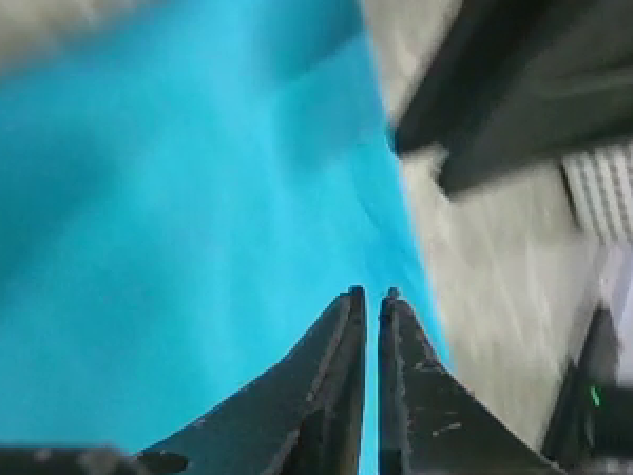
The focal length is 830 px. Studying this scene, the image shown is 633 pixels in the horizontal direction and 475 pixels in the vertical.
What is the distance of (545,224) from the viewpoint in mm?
547

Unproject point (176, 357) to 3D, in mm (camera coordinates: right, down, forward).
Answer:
(-37, 32, 230)

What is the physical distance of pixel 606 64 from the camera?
216 mm

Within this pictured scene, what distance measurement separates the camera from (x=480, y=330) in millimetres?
449

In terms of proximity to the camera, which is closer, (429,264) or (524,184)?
(429,264)

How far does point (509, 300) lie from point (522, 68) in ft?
0.980

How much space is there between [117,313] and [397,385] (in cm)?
12.5

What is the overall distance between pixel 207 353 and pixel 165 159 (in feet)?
0.186

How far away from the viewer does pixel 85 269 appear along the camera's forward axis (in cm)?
20.4

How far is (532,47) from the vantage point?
8.17 inches

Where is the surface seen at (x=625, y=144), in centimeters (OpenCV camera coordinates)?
(9.0, -2.7, 23.2)

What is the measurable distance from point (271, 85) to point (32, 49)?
0.084 m

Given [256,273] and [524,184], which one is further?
[524,184]

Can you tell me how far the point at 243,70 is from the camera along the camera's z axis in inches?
10.24

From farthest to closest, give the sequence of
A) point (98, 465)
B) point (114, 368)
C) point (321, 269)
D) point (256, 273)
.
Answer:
point (321, 269), point (256, 273), point (114, 368), point (98, 465)

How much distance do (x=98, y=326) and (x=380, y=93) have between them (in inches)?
7.43

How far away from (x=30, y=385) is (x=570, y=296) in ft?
1.579

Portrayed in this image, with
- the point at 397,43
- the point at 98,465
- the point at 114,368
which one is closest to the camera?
the point at 98,465

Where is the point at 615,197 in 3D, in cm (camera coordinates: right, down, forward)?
(20.9, -2.8, 55.8)

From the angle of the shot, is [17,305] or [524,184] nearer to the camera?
[17,305]

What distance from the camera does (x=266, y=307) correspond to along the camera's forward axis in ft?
0.877

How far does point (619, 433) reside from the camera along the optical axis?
0.571 m

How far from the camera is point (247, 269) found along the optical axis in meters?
0.259
